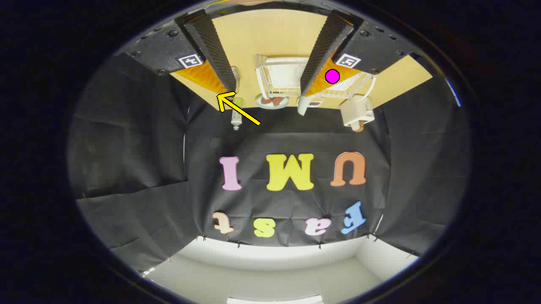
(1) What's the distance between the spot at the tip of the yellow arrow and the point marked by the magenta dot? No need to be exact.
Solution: 26 inches
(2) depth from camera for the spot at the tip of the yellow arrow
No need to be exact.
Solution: 25 inches
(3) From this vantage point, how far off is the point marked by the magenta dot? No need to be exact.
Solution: 4 inches
